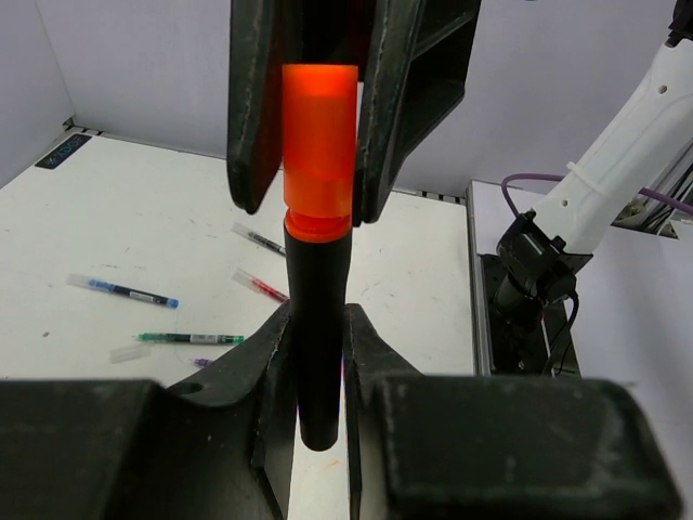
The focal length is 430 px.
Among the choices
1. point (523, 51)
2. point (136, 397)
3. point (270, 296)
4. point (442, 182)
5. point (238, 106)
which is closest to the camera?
point (136, 397)

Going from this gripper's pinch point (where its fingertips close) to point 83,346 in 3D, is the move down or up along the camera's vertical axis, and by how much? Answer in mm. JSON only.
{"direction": "down", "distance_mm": 73}

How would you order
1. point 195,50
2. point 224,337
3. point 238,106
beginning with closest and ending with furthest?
1. point 238,106
2. point 224,337
3. point 195,50

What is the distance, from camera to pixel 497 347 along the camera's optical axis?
0.510m

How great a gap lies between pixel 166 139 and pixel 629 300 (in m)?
0.820

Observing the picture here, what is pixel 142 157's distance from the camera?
71.5 cm

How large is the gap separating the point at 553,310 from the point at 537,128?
30.2 centimetres

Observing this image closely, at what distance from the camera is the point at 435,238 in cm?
65.1

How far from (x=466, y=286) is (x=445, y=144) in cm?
26.8

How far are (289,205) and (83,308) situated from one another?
1.624 ft

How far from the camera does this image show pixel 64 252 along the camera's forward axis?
1.804 ft

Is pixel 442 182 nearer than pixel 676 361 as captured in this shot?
No

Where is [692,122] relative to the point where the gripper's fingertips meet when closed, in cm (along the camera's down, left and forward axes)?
(-13.2, -29.5, 19.5)

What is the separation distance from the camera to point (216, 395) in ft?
0.225

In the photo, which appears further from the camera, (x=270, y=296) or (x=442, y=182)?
(x=442, y=182)

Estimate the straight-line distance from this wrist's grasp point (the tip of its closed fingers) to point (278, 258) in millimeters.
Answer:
444

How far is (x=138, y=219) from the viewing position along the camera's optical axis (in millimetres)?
608

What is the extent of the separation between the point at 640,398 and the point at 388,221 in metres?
0.397

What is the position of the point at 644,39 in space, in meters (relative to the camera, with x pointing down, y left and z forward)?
(-0.303, -0.415, 0.569)

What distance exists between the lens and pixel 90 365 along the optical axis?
446mm

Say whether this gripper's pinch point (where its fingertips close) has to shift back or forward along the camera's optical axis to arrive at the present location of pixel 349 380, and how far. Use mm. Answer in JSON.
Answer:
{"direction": "back", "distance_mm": 65}

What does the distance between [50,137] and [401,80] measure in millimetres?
868

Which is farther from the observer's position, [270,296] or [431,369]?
[270,296]

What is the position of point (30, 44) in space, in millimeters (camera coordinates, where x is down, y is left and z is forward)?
(-350, 491, 672)

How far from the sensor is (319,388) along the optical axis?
0.128 metres

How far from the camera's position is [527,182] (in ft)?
2.451

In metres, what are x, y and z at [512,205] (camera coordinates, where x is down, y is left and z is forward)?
(-0.091, -0.269, 0.654)
